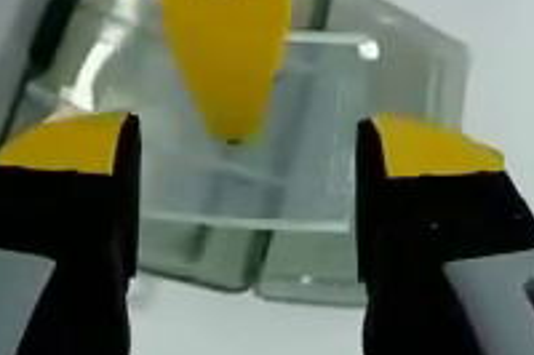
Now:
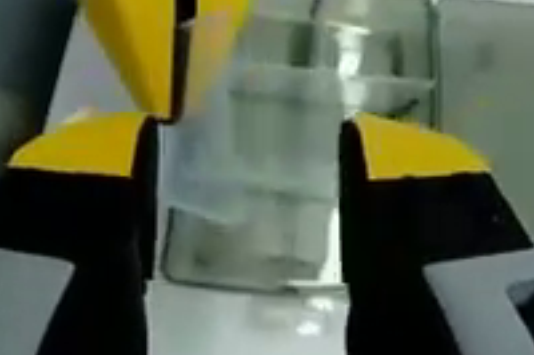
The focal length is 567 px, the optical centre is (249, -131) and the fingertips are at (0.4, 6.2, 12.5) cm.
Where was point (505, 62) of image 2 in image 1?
[379, 66]
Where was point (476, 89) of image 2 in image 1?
[347, 83]
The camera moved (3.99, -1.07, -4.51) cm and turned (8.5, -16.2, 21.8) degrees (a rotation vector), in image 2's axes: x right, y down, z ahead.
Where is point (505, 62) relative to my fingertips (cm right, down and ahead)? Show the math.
Same point in image 1: (379, 66)
Lens distortion: too large to triangulate
Depth ≈ 27.6 cm
Right of the camera ≈ 14.1 cm
Down from the camera ≈ 10.6 cm
From the fingertips = (right, down, depth) - fingertips = (14.1, 10.6, 27.6) - (0.4, 6.2, 12.5) = (13.7, 4.4, 15.1) cm
Would the fingertips close on that exact spot? no
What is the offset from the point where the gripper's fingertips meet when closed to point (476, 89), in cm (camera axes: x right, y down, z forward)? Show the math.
Same point in image 1: (347, 83)
Lens distortion: too large to triangulate
Depth ≈ 26.5 cm
Right of the camera ≈ 12.0 cm
Down from the camera ≈ 11.6 cm
From the fingertips = (right, down, depth) - fingertips = (12.0, 11.6, 26.5) - (0.4, 6.2, 12.5) = (11.6, 5.4, 14.0) cm
Would the fingertips close on that exact spot? no
